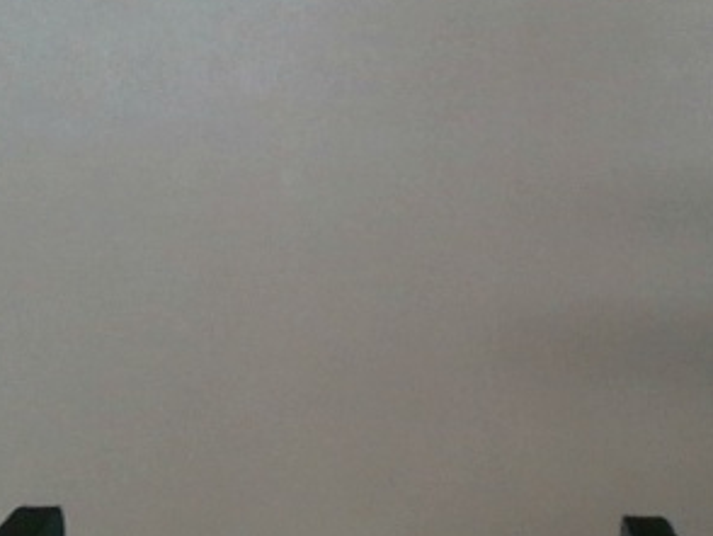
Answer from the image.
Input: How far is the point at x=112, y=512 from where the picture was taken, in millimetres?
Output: I'd estimate 671 millimetres.
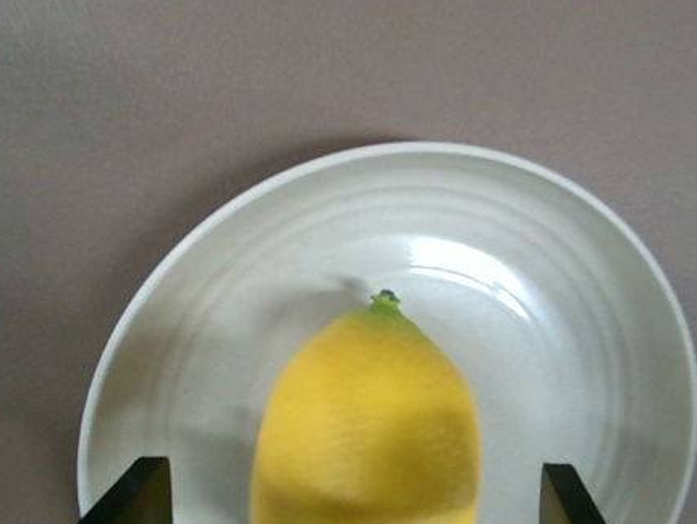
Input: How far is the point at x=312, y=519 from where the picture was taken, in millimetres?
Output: I'd estimate 150 millimetres.
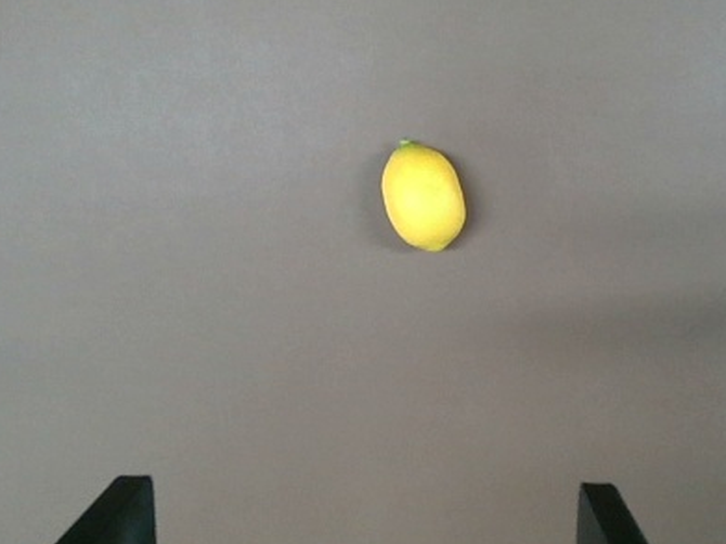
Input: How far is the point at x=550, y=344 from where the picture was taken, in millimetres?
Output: I'd estimate 622 millimetres.
